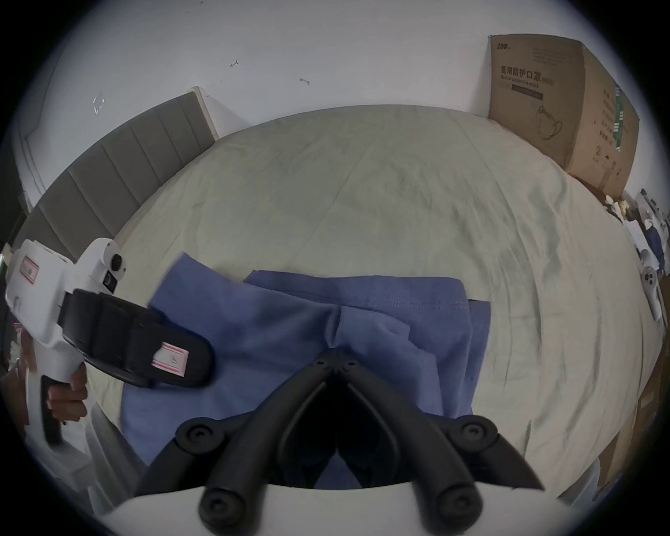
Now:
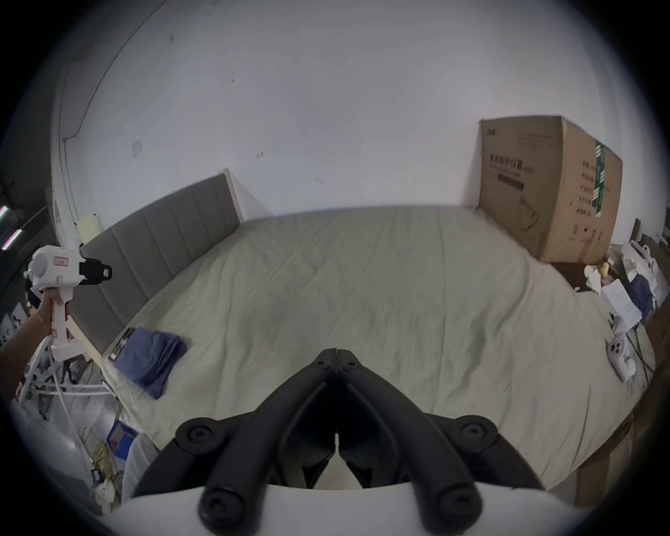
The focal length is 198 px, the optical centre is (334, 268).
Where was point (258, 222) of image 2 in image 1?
[234, 135]
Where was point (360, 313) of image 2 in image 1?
[378, 173]
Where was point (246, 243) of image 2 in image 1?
[220, 150]
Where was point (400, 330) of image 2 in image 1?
[444, 190]
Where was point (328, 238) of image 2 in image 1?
[319, 125]
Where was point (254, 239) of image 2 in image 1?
[230, 145]
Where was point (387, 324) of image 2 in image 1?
[422, 183]
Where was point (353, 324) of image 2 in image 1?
[370, 183]
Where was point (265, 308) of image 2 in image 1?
[236, 190]
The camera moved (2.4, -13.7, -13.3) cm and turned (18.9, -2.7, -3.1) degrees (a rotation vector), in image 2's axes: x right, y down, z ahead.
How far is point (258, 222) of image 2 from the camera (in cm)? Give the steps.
Same point in image 1: (234, 135)
Lens distortion: too large to triangulate
Estimated depth ~ 111.7 cm
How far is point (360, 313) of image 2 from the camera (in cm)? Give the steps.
Same point in image 1: (378, 173)
Lens distortion: too large to triangulate
Estimated depth ~ 41.4 cm
